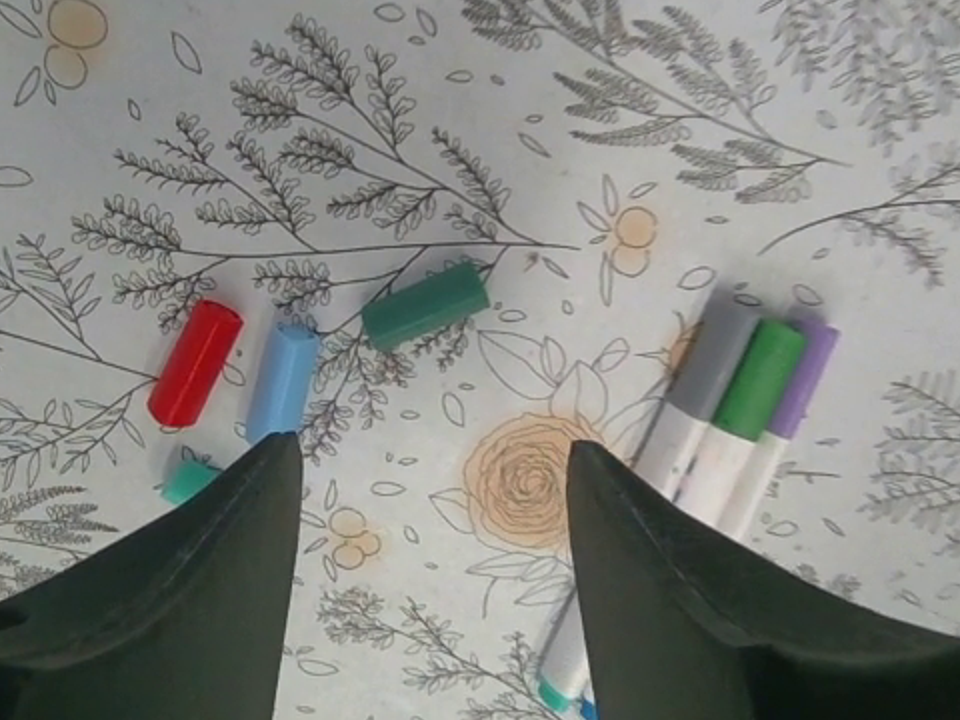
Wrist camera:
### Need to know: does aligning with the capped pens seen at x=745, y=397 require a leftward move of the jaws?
no

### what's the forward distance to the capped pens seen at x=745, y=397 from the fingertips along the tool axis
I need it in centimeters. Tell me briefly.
4.9 cm or so.

